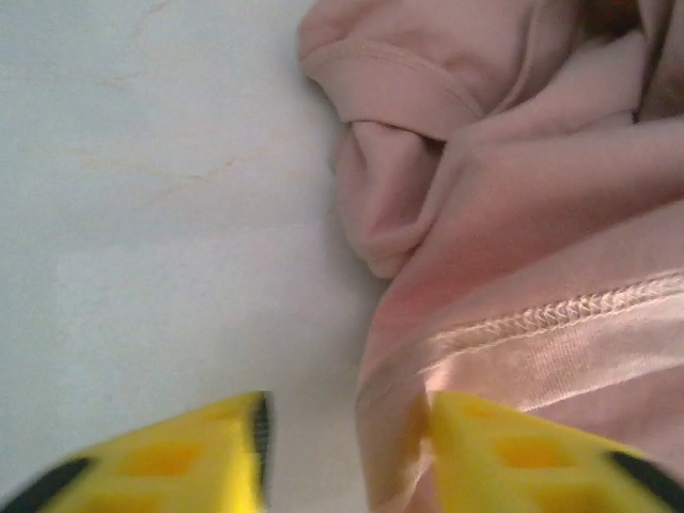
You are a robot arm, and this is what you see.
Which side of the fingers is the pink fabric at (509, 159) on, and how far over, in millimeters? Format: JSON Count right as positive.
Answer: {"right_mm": 40}
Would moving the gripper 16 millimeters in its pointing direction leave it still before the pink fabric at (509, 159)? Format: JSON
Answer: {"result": true}
